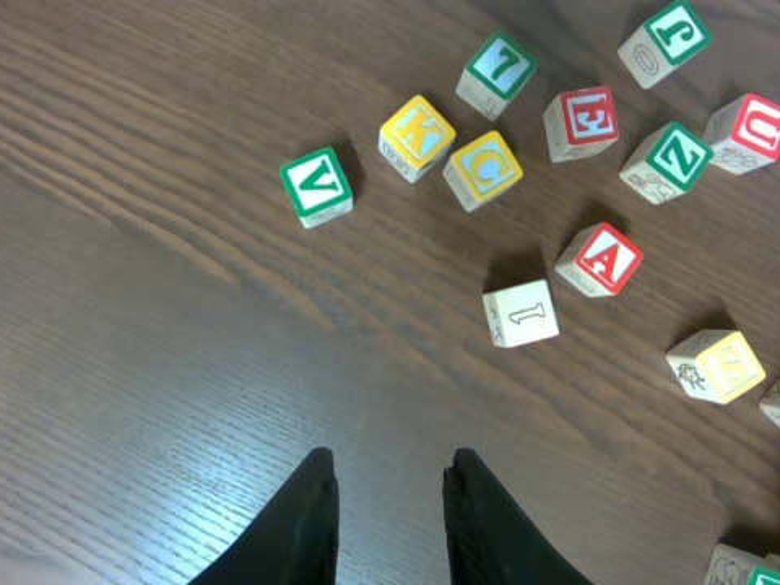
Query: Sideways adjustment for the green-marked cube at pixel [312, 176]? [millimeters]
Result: 38 mm to the left to line up with the green-marked cube at pixel [312, 176].
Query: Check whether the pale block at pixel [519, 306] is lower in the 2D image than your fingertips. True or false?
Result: False.
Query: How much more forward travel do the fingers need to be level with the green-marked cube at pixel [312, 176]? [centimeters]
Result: Something like 20.3 cm.
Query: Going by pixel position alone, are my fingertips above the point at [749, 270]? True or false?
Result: False.
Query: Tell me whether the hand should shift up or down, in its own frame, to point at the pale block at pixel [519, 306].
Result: In gripper coordinates, the vertical direction toward the pale block at pixel [519, 306] is down.
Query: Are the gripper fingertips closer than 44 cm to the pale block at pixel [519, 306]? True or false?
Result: True
